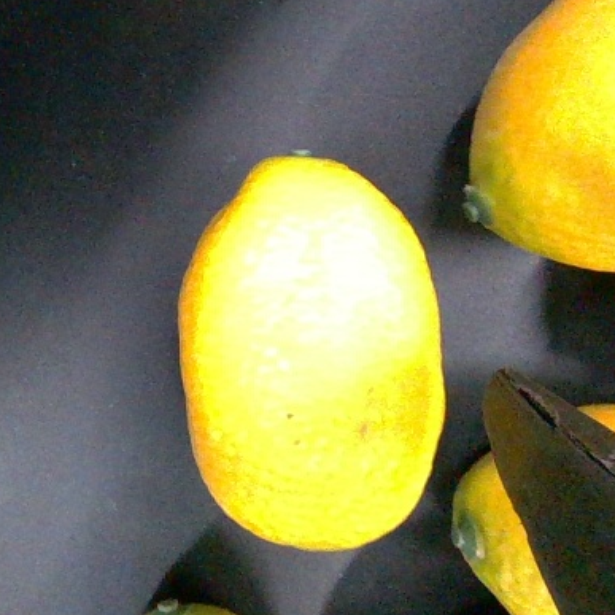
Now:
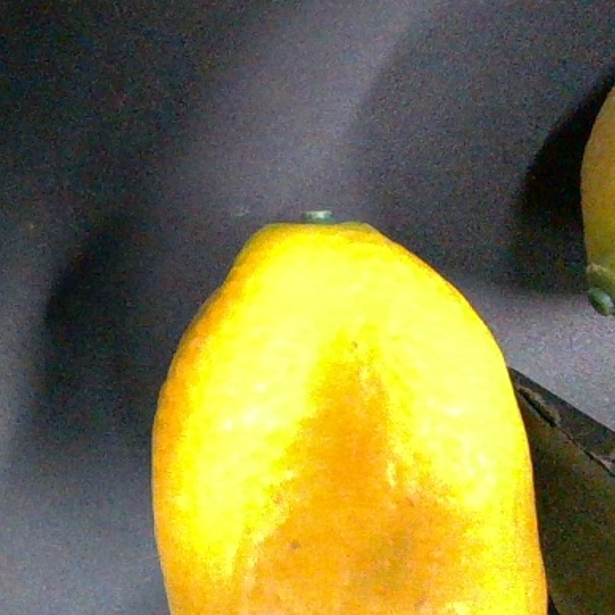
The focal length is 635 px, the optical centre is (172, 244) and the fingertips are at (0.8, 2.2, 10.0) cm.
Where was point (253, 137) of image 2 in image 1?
[243, 108]
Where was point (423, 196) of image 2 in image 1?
[370, 154]
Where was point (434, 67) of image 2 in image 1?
[375, 60]
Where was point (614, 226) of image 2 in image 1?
[480, 157]
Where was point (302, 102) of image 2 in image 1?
[280, 83]
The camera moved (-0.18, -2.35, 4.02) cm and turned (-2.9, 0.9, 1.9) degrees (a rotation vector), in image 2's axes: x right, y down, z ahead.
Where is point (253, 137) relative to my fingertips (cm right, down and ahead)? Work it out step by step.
Same point in image 1: (243, 108)
Lens distortion: small
Without the rotation = (243, 108) rotated by (2.9, -0.9, -1.9) degrees = (229, 72)
Parallax in y = 72 - 137 = -65 px
Pixels from centre = 72 - 244 = -172 px
Depth = (focal length · move down - pixels from centre · move ahead) / parallax = (635 · (-2.35) - (-172) · 4.02) / (-65) = (-1492.25 - (-691.44)) / (-65) = -800.81 / (-65) = 12.3 cm
Right of the camera = (x - centre x) · depth / focal length = (253 - 172) · 12.3 / 635 = 1.6 cm
Down from the camera = (y - centre y) · depth / focal length = (137 - 244) · 12.3 / 635 = -2.1 cm
Offset = (right, down, depth) - fingertips = (1.6, -2.1, 12.3) - (0.8, 2.2, 10.0) = (0.8, -4.3, 2.3) cm
Would the fingertips close on that exact spot? no
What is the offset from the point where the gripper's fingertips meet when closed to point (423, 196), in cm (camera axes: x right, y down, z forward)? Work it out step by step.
Same point in image 1: (370, 154)
Lens distortion: small
Without the rotation = (370, 154) rotated by (2.9, -0.9, -1.9) degrees = (357, 115)
Parallax in y = 115 - 196 = -81 px
Pixels from centre = 115 - 244 = -129 px
Depth = (focal length · move down - pixels from centre · move ahead) / parallax = (635 · (-2.35) - (-129) · 4.02) / (-81) = (-1492.25 - (-518.58)) / (-81) = -973.67 / (-81) = 12.0 cm
Right of the camera = (x - centre x) · depth / focal length = (423 - 172) · 12.0 / 635 = 4.7 cm
Down from the camera = (y - centre y) · depth / focal length = (196 - 244) · 12.0 / 635 = -0.9 cm
Offset = (right, down, depth) - fingertips = (4.7, -0.9, 12.0) - (0.8, 2.2, 10.0) = (3.9, -3.1, 2.0) cm
Would the fingertips close on that exact spot? no
